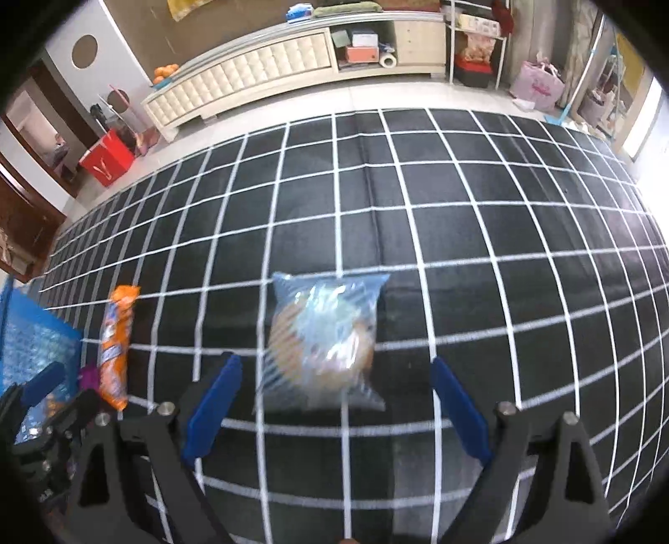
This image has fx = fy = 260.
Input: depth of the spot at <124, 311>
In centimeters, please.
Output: 16.7 cm.
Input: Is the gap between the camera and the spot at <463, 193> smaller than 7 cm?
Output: No.
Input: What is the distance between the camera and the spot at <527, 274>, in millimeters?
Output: 141 mm.
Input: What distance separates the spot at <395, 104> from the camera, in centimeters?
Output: 92.4 cm.
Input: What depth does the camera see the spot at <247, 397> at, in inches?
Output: 5.7 in.
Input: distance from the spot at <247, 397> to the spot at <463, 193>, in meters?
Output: 0.214 m.
